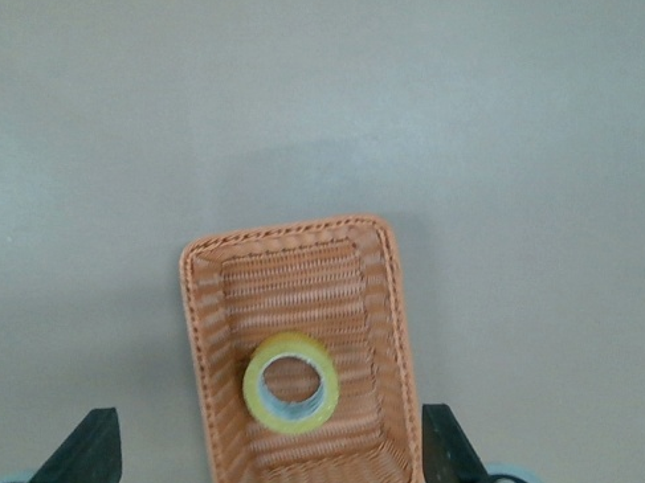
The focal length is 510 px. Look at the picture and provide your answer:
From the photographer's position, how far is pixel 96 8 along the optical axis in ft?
1.959

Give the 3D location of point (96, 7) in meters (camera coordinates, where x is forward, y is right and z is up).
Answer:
(0.597, -0.273, 0.283)

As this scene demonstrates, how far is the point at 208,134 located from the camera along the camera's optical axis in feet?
2.020

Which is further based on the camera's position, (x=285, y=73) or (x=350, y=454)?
(x=350, y=454)

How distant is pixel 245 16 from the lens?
1.980 feet

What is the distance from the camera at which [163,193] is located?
621 mm

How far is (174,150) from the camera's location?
24.27 inches

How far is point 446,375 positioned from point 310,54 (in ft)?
1.413

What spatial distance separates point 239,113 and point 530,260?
401mm

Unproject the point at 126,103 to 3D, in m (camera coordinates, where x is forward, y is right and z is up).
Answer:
(0.609, -0.238, 0.168)

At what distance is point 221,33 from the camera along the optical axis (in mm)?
604

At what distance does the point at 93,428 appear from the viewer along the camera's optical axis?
5.27 inches

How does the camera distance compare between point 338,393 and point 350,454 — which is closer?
point 338,393

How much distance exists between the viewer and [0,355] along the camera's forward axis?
0.634m

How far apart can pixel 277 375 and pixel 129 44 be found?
1.462ft

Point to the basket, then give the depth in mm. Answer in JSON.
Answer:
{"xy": [390, 306], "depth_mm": 588}

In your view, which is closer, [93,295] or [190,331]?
[190,331]

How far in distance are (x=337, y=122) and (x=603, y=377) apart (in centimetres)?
46.4
